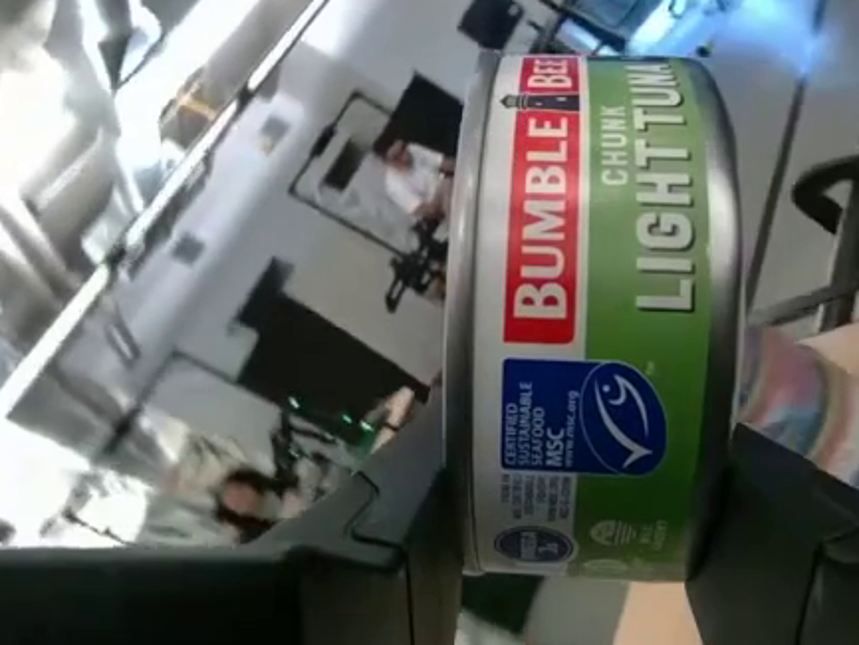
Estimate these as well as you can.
Do you know how wide the green-labelled tuna tin near column 584, row 324 is, in cm? Round it. About 3 cm
Sanity check: how long is the green-labelled tuna tin near column 584, row 324 really, in cm? Round it. About 7 cm
